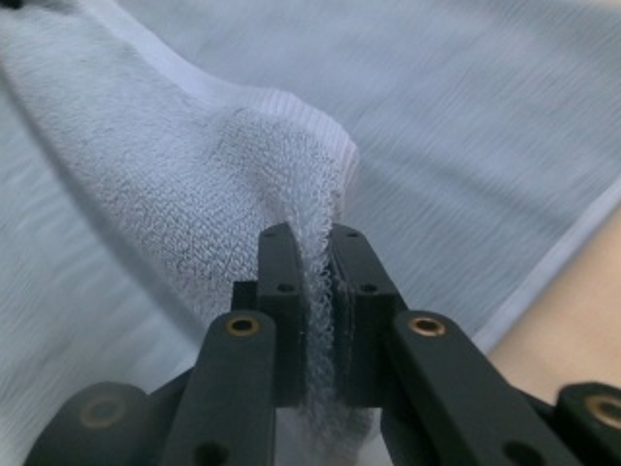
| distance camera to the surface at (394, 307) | 8 cm. |
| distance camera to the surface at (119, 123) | 18 cm. |
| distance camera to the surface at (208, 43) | 26 cm. |
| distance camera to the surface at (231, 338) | 7 cm. |
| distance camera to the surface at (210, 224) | 13 cm. |
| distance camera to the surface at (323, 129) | 15 cm. |
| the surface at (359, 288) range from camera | 8 cm. |
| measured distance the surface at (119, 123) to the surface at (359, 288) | 15 cm. |
